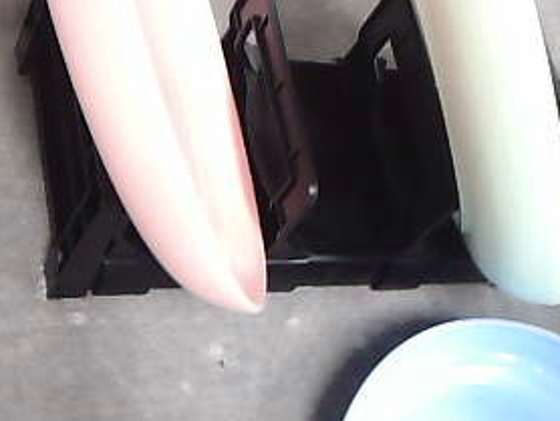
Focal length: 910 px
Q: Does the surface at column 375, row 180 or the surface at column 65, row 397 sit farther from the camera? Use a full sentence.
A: Between the surface at column 375, row 180 and the surface at column 65, row 397, the greater distance from the camera belongs to the surface at column 375, row 180.
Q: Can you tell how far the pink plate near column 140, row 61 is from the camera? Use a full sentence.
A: The pink plate near column 140, row 61 appears at a camera distance of 24.5 cm.
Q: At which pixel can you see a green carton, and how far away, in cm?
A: I can't find the green carton in this picture.
